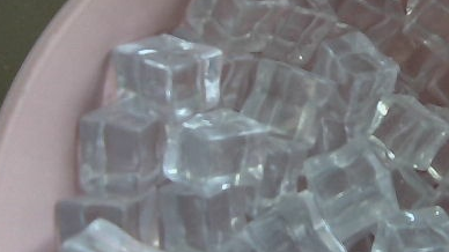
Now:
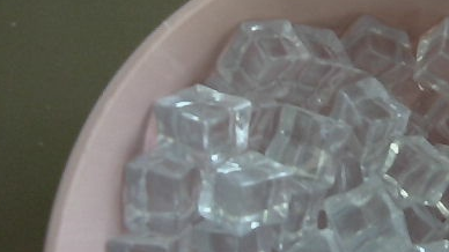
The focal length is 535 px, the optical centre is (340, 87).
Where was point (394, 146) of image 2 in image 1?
[381, 106]
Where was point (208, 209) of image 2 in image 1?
[174, 171]
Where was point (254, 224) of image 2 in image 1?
[224, 186]
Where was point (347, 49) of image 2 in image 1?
[331, 1]
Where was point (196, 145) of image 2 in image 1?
[160, 98]
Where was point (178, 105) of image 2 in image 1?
[141, 53]
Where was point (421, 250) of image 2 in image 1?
[410, 216]
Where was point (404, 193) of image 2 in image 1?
[391, 155]
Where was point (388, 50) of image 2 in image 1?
[376, 2]
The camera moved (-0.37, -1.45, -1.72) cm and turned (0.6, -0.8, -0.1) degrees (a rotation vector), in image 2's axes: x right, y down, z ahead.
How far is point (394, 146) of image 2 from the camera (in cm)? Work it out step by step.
Match in image 1: (381, 106)
Lens distortion: small
With the camera's turn undone = (381, 106) rotated by (-0.6, 0.8, 0.1) degrees = (389, 112)
Disparity in y = 112 − 146 = -34 px
Pixels from centre = 112 − 87 = 25 px
Depth = (focal length × move down − pixels from centre × move ahead) / disparity = (535 × (-1.45) − 25 × (-1.72)) / (-34) = (-775.75 − (-43)) / (-34) = -732.75 / (-34) = 21.6 cm
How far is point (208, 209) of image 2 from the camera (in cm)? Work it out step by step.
Match in image 1: (174, 171)
Lens distortion: small
With the camera's turn undone = (174, 171) rotated by (-0.6, 0.8, 0.1) degrees = (182, 176)
Disparity in y = 176 − 209 = -33 px
Pixels from centre = 176 − 87 = 89 px
Depth = (focal length × move down − pixels from centre × move ahead) / disparity = (535 × (-1.45) − 89 × (-1.72)) / (-33) = (-775.75 − (-153.08)) / (-33) = -622.67 / (-33) = 18.9 cm
